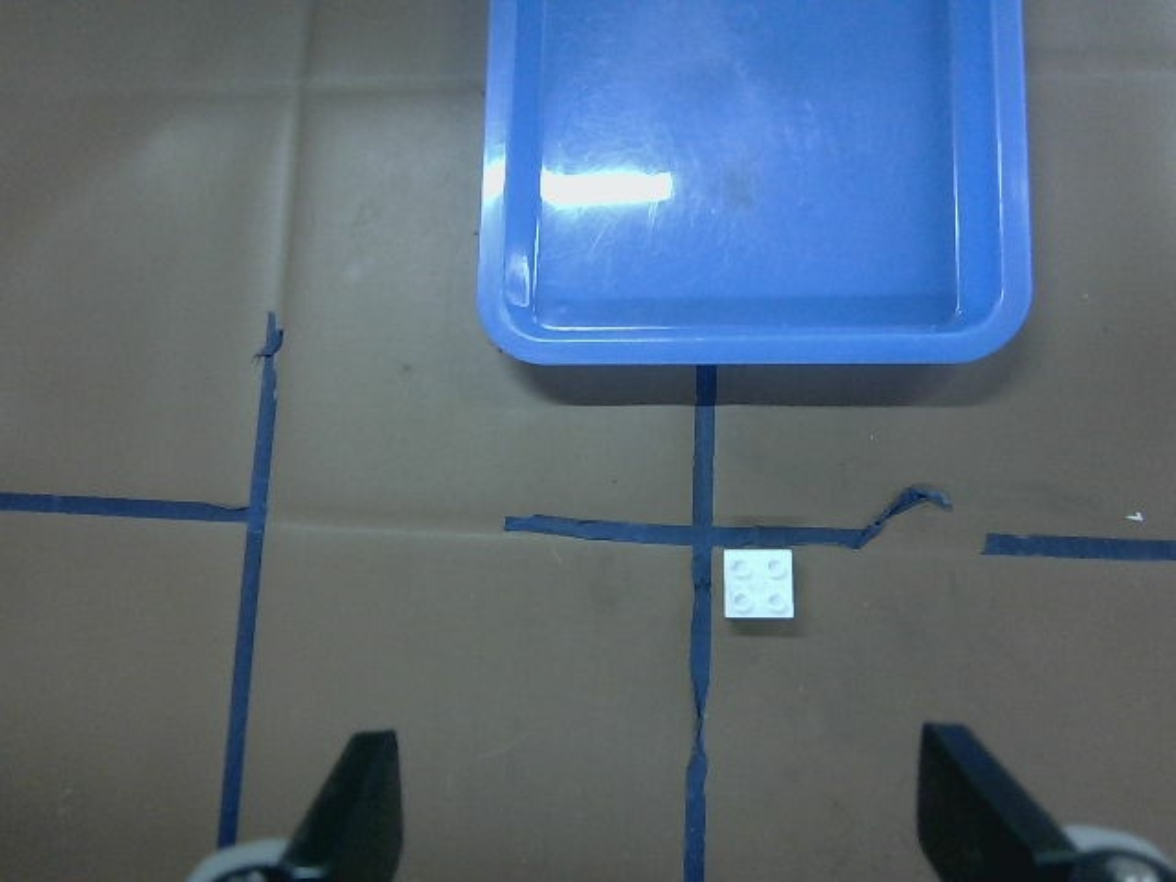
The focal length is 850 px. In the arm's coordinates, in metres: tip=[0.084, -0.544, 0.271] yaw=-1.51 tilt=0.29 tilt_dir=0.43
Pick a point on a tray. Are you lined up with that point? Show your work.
Tray: pixel (754, 340)
Spot straight below the gripper: (679, 644)
Error right in the picture ≈ 0.042 m
Error up in the picture ≈ 0.142 m
Picture right, in the arm's axes = (cos(yaw), sin(yaw)) = (cos(-1.51), sin(-1.51)) = (0.061, -0.998)
Picture up, in the arm's axes = (-sin(yaw), cos(yaw)) = (0.998, 0.061)
Move = error right × picture right + error up × picture up = 0.042 × (0.061, -0.998) + 0.142 × (0.998, 0.061) = (0.144, -0.033) m
Goal = tip + move = (0.084, -0.544) + (0.144, -0.033) = (0.228, -0.577) m
Distance to move = √(0.144² + (-0.033)²) = 0.148 m
Lined up (within 0.02 m)? 0.148 ≥ 0.02, so no
